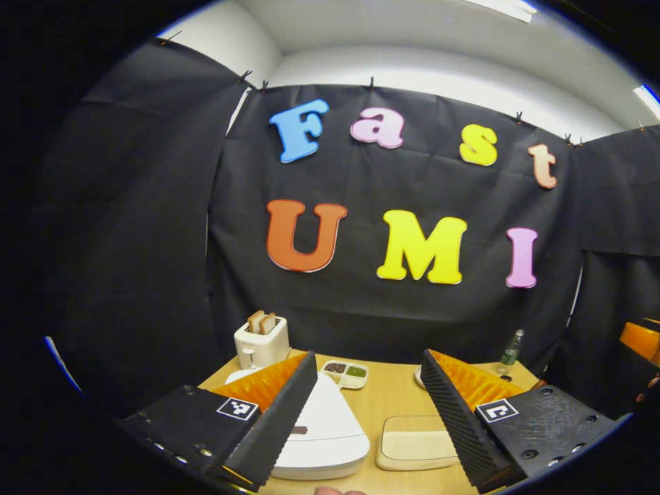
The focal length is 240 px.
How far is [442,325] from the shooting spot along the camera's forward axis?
75.7cm

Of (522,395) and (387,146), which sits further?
(387,146)

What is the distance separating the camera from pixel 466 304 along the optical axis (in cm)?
73.7

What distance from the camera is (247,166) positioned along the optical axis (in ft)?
2.83

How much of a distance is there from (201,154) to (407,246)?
89.9cm

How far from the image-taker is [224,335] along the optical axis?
2.919ft

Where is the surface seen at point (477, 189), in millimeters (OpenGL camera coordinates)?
(551, 265, -726)

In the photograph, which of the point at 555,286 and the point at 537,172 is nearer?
the point at 555,286

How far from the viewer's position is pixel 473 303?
0.73 m

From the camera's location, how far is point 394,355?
0.79 meters

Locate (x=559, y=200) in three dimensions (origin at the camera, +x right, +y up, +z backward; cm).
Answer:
(94.9, 24.9, -58.7)

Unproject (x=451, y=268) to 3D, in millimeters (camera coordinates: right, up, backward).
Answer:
(444, -86, -760)

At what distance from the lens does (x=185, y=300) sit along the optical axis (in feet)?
2.41

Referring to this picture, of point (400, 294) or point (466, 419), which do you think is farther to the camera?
point (400, 294)

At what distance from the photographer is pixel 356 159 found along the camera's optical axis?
831mm

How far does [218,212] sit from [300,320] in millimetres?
585

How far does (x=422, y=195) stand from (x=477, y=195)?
0.737ft

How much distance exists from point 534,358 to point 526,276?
16.63 inches

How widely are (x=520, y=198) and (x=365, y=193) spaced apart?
2.115 feet

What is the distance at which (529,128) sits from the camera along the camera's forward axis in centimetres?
63.8

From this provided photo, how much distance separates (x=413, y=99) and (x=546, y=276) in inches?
40.73
